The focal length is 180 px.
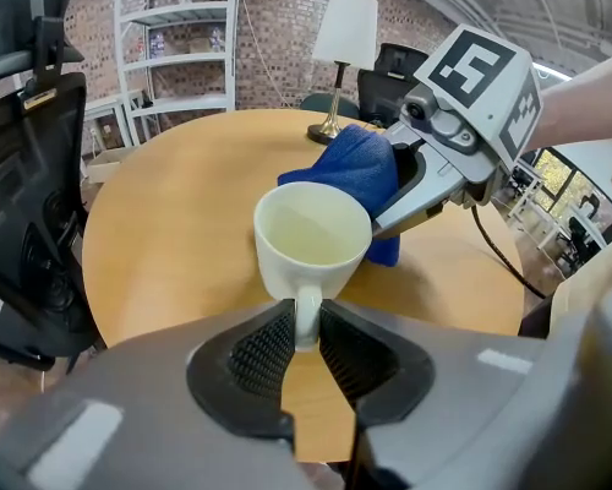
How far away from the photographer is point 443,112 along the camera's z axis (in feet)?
0.321

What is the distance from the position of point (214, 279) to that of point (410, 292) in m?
0.216

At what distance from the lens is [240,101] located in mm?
1649

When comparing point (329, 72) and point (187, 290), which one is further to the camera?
point (329, 72)

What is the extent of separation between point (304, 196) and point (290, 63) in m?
2.331

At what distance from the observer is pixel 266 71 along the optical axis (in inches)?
57.36

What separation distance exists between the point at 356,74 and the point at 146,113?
2.395 metres

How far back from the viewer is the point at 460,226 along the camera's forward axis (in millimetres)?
293

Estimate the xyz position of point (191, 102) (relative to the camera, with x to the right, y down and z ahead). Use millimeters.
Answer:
(-1051, -1242, 1187)

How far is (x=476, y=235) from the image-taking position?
28.1 centimetres

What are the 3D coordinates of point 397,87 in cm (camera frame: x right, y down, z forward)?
(50.9, -83.5, 71.7)

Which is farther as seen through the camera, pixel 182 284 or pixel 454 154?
pixel 182 284

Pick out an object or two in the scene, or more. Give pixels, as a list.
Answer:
- small cream ceramic mug (313, 239)

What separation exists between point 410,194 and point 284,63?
2.342 m

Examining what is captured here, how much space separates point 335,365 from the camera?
10.2cm

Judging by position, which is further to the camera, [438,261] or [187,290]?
[438,261]

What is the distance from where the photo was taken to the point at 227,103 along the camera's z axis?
126.3cm

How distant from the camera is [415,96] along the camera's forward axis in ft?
0.327
